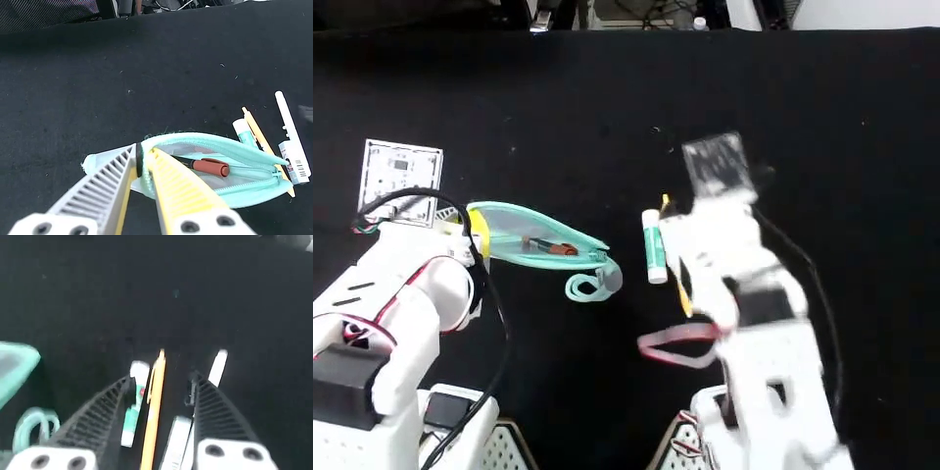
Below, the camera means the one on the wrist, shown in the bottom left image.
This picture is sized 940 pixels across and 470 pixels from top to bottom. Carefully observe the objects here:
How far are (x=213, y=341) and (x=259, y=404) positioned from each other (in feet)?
0.278

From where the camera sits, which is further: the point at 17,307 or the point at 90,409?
the point at 17,307

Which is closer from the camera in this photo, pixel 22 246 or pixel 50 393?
pixel 50 393

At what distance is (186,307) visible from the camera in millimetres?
281

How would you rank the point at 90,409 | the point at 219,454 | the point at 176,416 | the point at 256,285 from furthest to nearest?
1. the point at 256,285
2. the point at 176,416
3. the point at 90,409
4. the point at 219,454

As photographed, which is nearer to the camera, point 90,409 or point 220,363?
point 90,409

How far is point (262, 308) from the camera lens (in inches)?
11.28

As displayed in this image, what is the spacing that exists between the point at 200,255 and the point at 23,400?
0.939 feet

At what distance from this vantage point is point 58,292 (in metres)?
0.279

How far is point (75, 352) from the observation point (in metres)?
0.251

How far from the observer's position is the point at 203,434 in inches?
3.35

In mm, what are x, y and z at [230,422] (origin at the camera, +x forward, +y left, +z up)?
(91, -31, -30)

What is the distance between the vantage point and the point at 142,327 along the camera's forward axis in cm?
26.8

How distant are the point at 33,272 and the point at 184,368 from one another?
22.8 cm

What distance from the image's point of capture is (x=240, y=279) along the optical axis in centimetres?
30.3

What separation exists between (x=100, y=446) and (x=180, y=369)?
17.7 cm

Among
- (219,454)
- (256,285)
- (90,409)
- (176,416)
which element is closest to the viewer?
(219,454)

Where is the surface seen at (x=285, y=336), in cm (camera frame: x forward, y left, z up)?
(27.3, -16.2, 1.6)

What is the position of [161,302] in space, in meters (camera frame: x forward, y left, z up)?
(0.282, -0.010, 0.059)

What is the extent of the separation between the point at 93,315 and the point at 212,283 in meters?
0.161

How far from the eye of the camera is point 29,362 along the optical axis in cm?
22.2

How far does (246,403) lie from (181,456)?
9.2 centimetres

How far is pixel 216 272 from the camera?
305 millimetres
